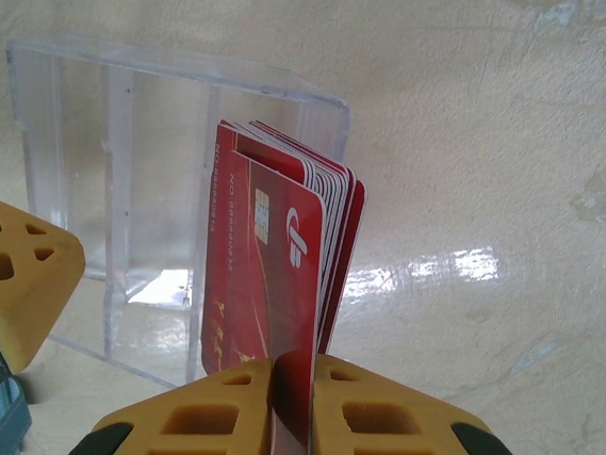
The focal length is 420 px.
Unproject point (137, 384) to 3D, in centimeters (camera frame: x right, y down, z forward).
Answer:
(-8.7, 8.2, 21.8)

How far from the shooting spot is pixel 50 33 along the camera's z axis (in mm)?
157

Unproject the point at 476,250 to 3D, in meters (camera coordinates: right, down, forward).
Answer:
(0.070, 0.009, 0.171)

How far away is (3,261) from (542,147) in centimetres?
18.2

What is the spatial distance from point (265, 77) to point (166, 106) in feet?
0.135

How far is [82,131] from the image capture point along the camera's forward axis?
0.170 m

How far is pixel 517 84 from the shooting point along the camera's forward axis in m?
0.147

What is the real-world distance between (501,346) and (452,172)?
0.273 ft

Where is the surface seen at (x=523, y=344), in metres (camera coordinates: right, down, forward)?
(0.096, 0.051, 0.184)

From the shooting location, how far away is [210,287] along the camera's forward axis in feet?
0.406

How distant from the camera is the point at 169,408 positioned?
6.9 centimetres

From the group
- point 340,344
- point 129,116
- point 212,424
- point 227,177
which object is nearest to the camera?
point 212,424

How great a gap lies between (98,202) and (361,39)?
128 mm

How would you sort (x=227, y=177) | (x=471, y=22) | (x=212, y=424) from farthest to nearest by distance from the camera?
(x=471, y=22) > (x=227, y=177) > (x=212, y=424)

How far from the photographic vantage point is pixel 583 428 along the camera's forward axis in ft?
0.645

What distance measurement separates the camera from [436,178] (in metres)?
0.162

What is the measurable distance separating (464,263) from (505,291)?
2.1 cm

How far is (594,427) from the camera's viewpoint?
0.642 feet

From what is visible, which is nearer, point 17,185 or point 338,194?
point 338,194

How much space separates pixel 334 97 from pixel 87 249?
0.429ft

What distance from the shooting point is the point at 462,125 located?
0.505ft

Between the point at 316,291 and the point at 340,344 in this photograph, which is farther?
the point at 340,344

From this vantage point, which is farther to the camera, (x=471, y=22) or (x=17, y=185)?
(x=17, y=185)
